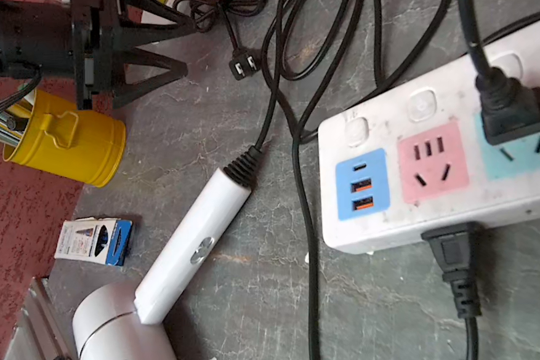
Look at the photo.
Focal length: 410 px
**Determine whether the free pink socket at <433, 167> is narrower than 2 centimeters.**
No.

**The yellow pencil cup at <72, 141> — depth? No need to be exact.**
About 51 centimeters.

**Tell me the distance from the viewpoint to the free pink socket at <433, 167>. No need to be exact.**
About 21 centimeters.

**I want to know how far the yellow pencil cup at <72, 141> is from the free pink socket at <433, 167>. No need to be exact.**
About 45 centimeters.

